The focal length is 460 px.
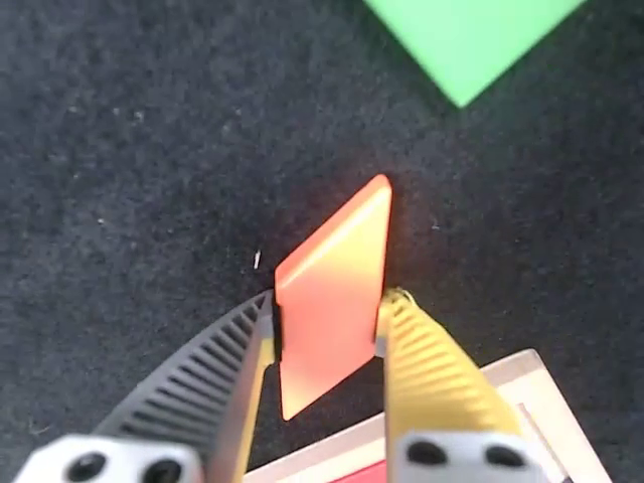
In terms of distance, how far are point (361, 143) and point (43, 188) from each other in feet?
0.224

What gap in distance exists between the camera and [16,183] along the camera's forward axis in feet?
0.323

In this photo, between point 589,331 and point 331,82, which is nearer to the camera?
point 331,82

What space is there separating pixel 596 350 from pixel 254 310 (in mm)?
86

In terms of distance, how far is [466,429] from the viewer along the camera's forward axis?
80 millimetres

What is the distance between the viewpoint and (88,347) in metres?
0.121

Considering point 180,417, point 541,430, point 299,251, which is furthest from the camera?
point 541,430

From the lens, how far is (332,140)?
0.091 metres

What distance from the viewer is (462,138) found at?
0.294 feet

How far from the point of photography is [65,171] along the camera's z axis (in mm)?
96

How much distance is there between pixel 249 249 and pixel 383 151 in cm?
3.7

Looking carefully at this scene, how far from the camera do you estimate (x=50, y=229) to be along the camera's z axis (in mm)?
104

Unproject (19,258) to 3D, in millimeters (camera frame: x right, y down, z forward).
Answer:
(-68, 5, 108)

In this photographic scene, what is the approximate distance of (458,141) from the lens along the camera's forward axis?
3.54 inches

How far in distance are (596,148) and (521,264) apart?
0.028 m

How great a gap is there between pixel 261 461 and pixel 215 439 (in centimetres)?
7.3

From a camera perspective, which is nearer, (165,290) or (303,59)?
(303,59)

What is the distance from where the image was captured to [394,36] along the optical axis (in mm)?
81

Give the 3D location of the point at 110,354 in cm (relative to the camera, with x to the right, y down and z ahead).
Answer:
(-5.3, 3.1, 12.2)

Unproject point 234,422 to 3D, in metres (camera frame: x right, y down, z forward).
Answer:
(-0.015, 0.035, 0.087)

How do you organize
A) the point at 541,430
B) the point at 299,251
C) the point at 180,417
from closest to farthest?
the point at 180,417 → the point at 299,251 → the point at 541,430

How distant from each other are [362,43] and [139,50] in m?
0.041
